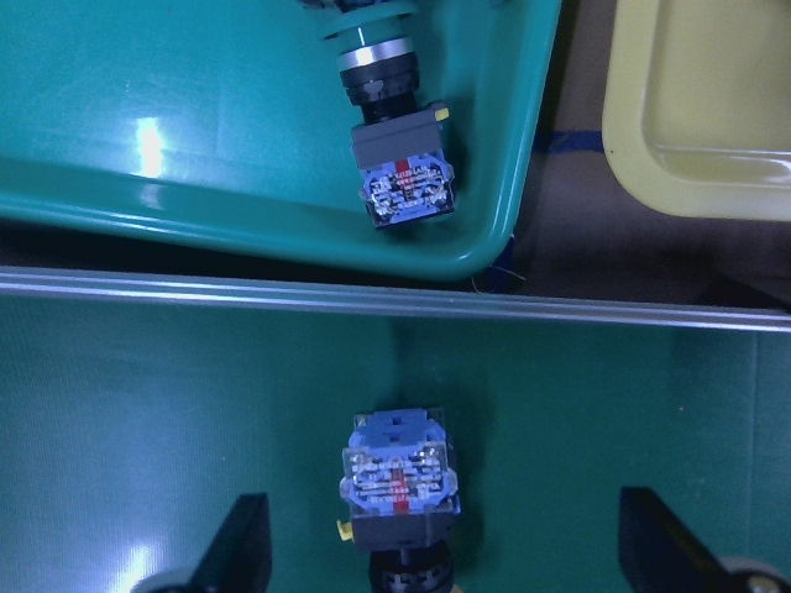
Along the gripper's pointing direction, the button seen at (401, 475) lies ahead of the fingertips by 0.02 m.
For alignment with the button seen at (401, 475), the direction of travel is left.
